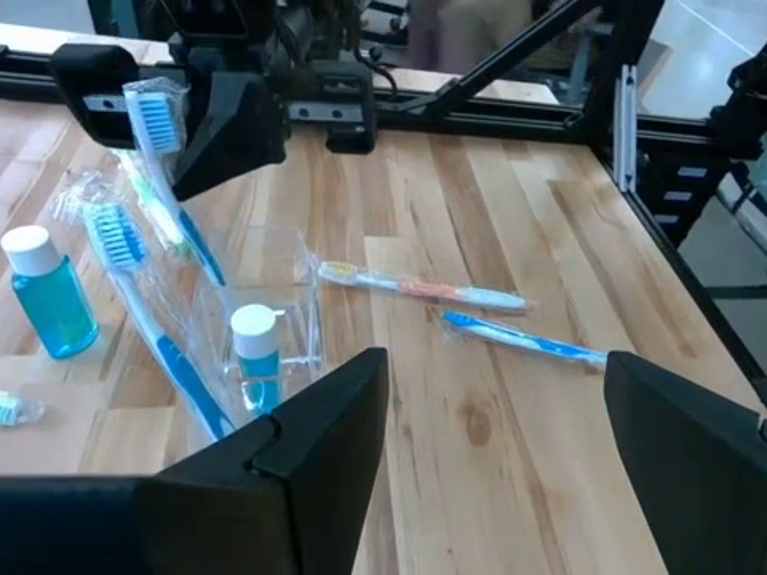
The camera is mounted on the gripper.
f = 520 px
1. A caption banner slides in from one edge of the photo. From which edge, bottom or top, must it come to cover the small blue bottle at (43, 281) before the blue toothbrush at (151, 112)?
Bottom
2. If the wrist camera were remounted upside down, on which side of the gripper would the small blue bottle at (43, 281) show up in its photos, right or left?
Right
